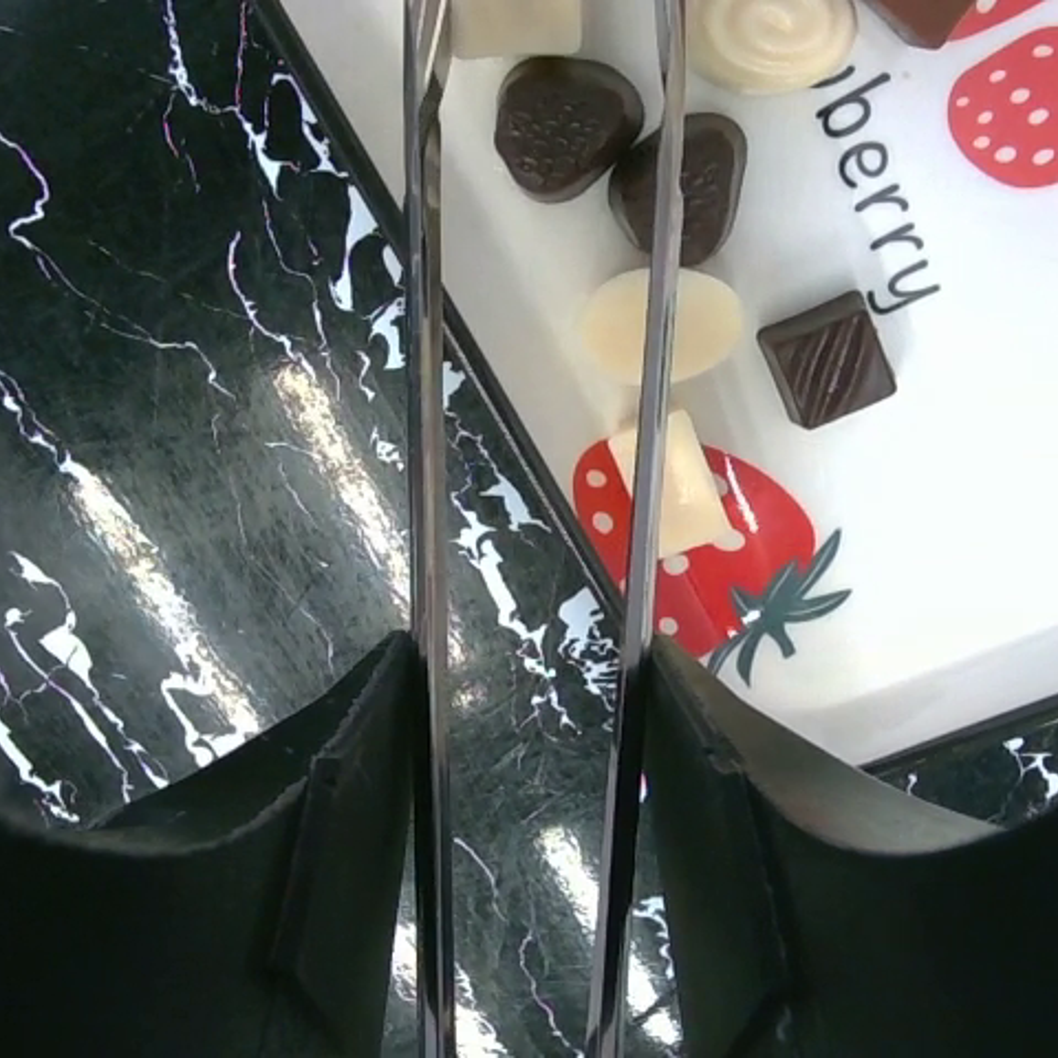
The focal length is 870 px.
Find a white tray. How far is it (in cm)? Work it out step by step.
Location: (1010, 563)
Edges: (954, 45), (954, 728)
Span in pixels = 728 - 45 = 683 px
True span ≈ 18.0 cm
Distance = focal length * true span / span in pixels = 870 * 18.0 / 683 = 22.9 cm
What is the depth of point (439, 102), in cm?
19.8
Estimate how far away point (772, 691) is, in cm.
25.8
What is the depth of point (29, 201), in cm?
22.2
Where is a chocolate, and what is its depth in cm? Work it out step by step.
Location: (825, 353)
Edges: (806, 310), (849, 412)
Span in pixels = sqrt((849 - 806)^2 + (412 - 310)^2) = 111 px
True span ≈ 2.7 cm
Distance = focal length * true span / span in pixels = 870 * 2.7 / 111 = 21.2 cm
